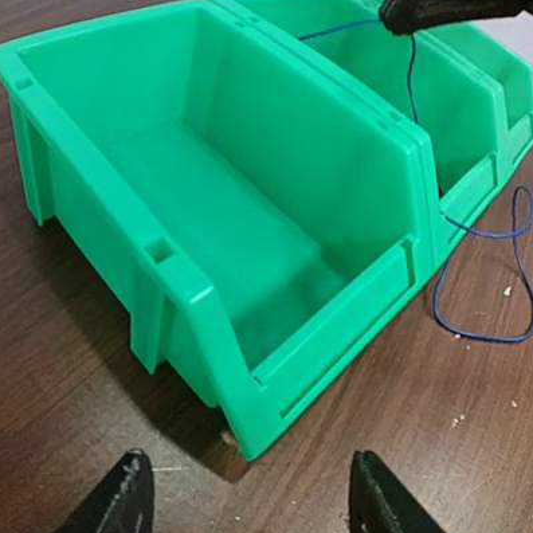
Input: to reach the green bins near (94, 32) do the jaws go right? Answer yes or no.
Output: No.
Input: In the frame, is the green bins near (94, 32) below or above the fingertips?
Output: Above.
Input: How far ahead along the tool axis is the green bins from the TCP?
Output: About 13.8 cm.
